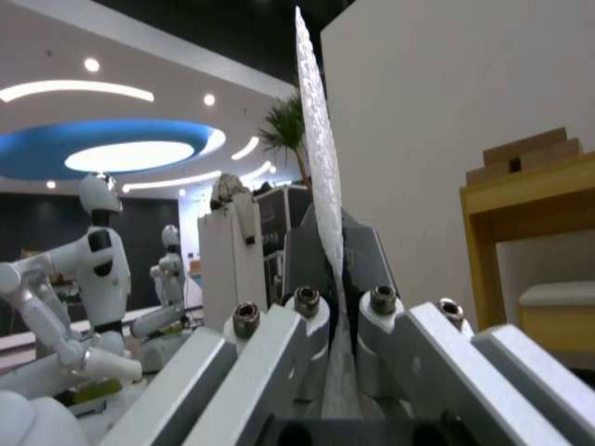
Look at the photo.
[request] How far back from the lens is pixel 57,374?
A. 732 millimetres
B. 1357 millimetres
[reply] B
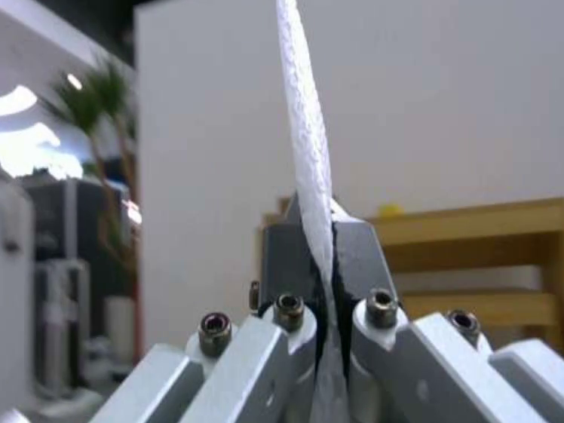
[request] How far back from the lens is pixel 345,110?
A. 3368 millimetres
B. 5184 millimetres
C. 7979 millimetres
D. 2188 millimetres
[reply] D
